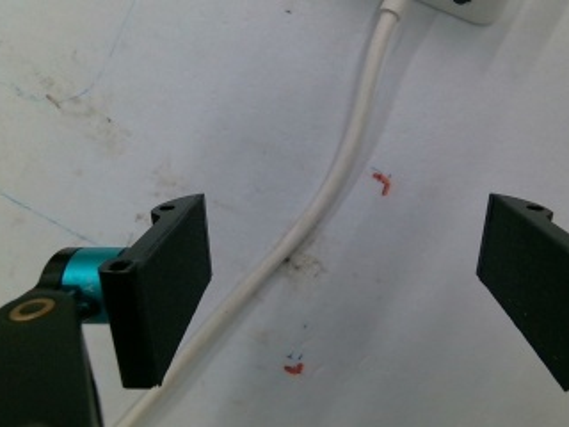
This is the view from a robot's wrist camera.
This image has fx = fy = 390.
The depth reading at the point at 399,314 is 6.9 inches.
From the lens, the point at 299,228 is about 7.1 inches away.
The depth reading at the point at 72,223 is 8.1 inches.
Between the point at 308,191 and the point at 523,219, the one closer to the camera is the point at 523,219.
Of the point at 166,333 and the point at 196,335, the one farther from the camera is the point at 196,335.
